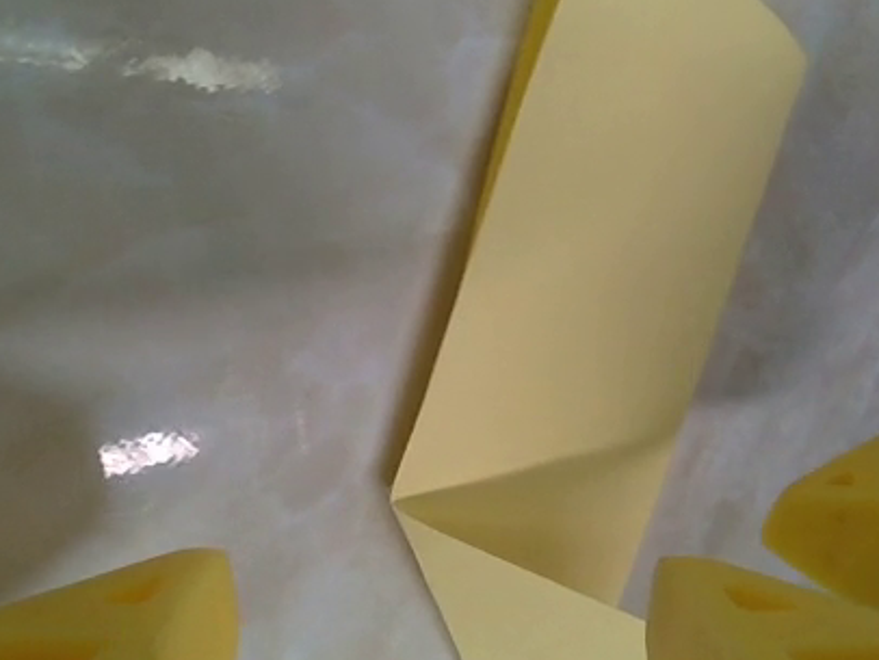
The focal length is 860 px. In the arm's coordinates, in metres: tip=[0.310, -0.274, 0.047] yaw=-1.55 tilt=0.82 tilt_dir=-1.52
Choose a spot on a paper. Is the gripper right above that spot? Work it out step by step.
Paper: pixel (624, 258)
Going straight down, the gripper lands at: (265, 469)
Gap right in the picture ≈ 0.082 m
Gap up in the picture ≈ 0.007 m
Picture right, in the arm's axes = (cos(yaw), sin(yaw)) = (cos(-1.55), sin(-1.55)) = (0.021, -1.000)
Picture up, in the arm's axes = (-sin(yaw), cos(yaw)) = (1.000, 0.021)
Move = gap right * picture right + gap up * picture up = 0.082 * (0.021, -1.000) + 0.007 * (1.000, 0.021) = (0.009, -0.082) m
New position = tip + move = (0.310, -0.274) + (0.009, -0.082) = (0.319, -0.356) m
Length of the move = sqrt(0.009^2 + (-0.082)^2) = 0.082 m
Lined up (within 0.02 m)? 0.082 >= 0.02, so no
